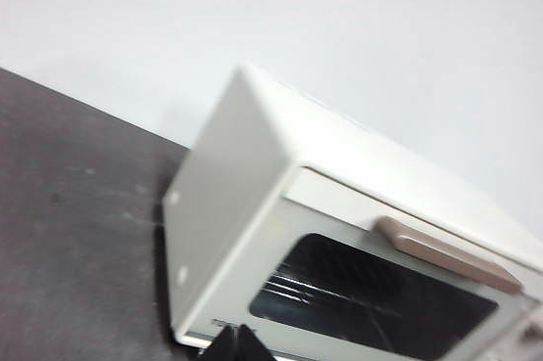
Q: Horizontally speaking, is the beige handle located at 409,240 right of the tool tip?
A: yes
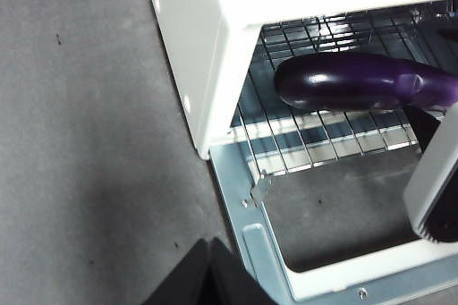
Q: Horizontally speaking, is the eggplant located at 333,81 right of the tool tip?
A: yes
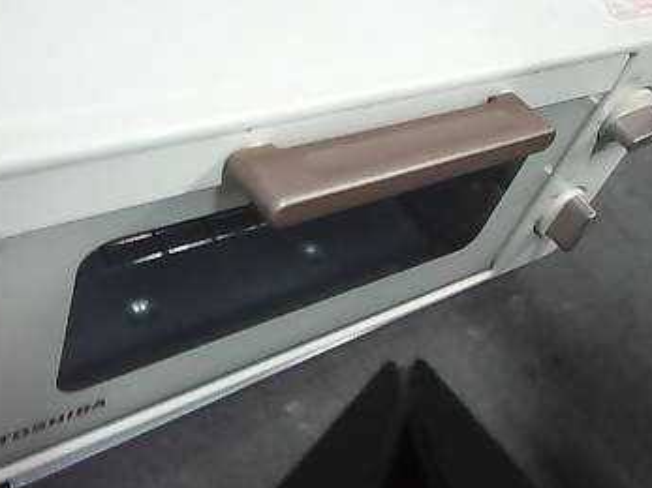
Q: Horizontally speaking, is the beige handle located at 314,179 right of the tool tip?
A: no
